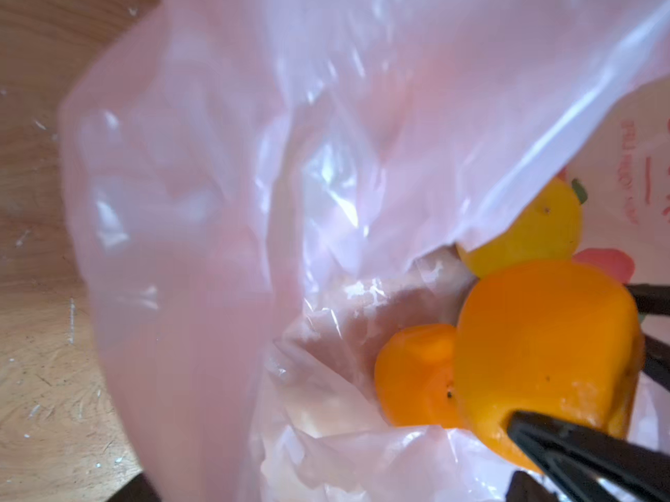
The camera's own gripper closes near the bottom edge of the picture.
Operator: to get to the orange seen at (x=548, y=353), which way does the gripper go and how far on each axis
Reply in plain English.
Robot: Roughly 8.2 centimeters to the right, 1.2 centimeters up and 4.3 centimeters forward.
